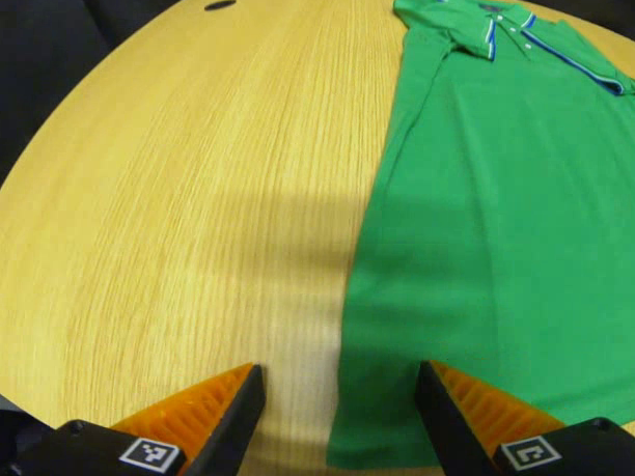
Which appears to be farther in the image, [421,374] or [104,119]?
[104,119]

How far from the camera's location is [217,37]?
0.310 metres

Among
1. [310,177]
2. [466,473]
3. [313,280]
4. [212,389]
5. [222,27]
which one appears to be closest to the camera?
[466,473]

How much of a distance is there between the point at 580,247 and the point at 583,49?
1.248 ft

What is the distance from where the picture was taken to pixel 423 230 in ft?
0.540

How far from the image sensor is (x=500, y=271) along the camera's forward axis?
149 mm

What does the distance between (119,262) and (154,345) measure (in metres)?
0.061

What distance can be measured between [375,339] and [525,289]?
82 mm

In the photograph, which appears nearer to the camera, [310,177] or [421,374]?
[421,374]

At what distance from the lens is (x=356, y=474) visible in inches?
4.46

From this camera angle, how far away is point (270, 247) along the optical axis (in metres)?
0.170

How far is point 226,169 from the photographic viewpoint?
0.197 meters

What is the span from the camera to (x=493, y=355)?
0.426 feet

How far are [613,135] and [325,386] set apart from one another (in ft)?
1.021

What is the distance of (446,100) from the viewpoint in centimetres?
21.4

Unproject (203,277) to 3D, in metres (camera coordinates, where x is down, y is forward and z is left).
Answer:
(0.023, 0.164, 0.059)

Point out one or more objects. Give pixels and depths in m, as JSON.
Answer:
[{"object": "round table", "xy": [172, 204], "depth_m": 0.188}, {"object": "collar", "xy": [504, 23], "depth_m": 0.289}, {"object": "green polo shirt", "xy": [535, 235], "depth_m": 0.155}]

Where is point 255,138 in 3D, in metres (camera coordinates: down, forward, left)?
(-0.075, 0.209, 0.042)
